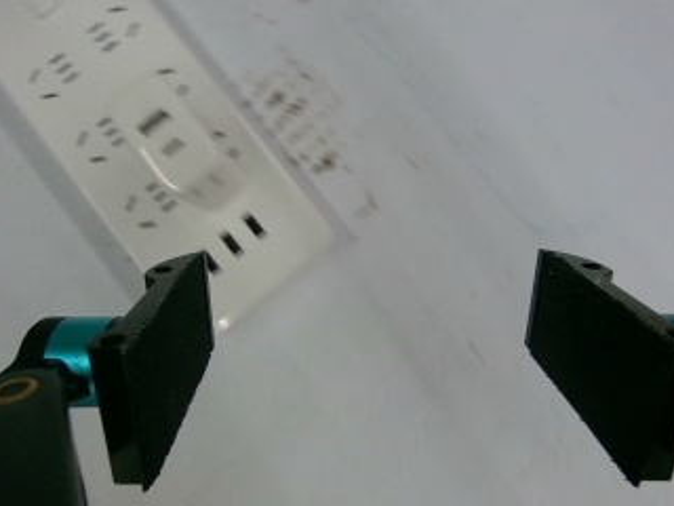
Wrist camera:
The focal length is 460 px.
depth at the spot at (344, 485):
0.240m.
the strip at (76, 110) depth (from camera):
0.225m.
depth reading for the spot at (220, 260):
0.220m.
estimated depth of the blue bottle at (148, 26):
Not in the image.
